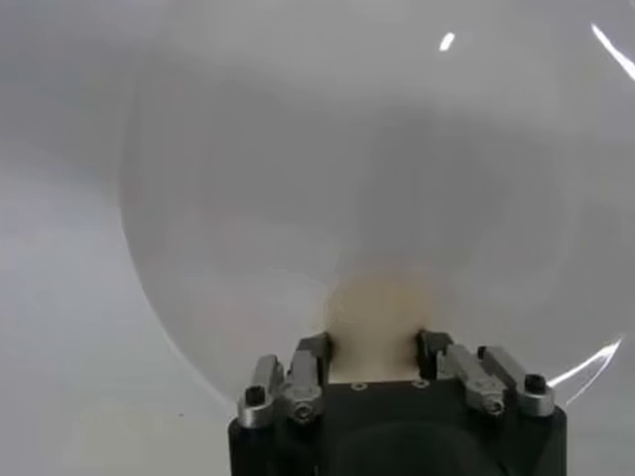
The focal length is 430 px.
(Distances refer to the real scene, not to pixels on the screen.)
The spot at pixel (536, 206) and the spot at pixel (330, 263) sit about 128 mm from each other.
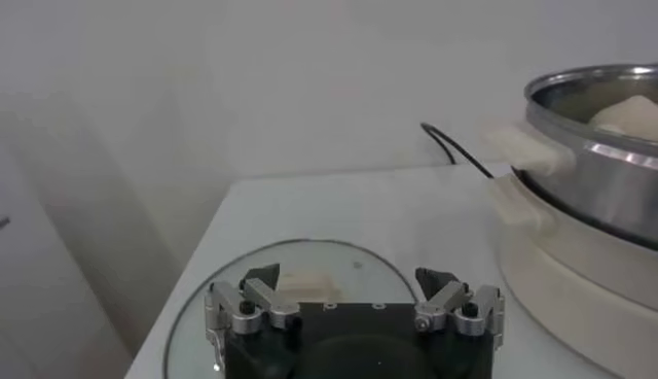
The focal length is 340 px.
The spot at pixel (98, 58) and the spot at pixel (601, 177) sit about 726 mm from each other.
